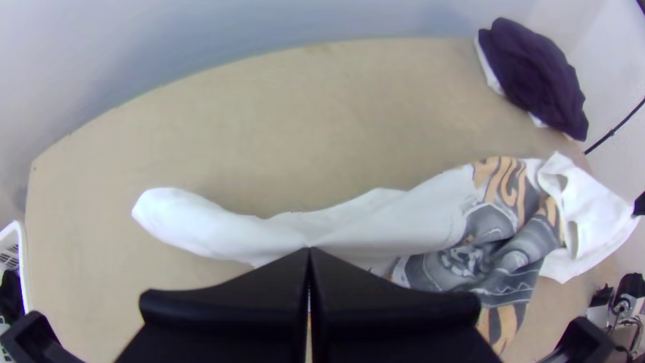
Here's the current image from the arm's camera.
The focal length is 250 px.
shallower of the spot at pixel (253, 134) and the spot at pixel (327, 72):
The spot at pixel (253, 134)
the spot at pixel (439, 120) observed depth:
33.0 cm
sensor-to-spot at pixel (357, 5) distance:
44.1 cm
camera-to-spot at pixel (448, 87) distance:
36.6 cm
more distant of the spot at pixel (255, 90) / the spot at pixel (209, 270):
The spot at pixel (255, 90)
